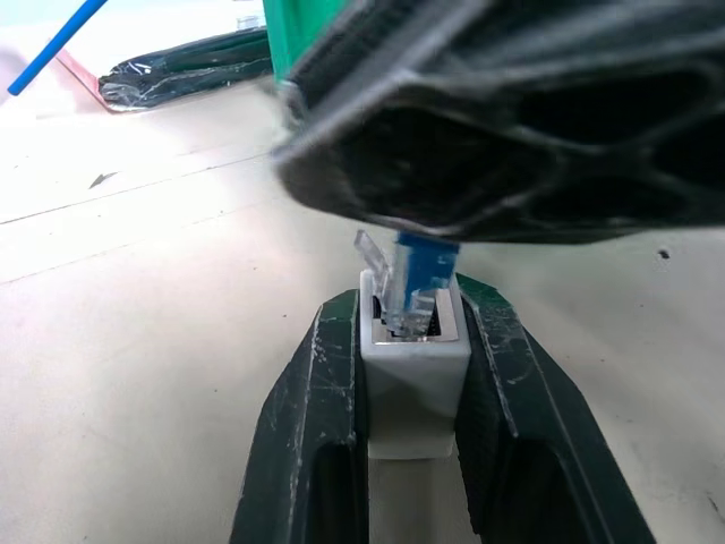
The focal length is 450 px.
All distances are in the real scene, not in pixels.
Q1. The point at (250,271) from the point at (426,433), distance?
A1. 3.1 inches.

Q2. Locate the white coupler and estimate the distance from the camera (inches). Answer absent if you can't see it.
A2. (416,346), 2.7 inches

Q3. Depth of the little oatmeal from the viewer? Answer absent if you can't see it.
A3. absent

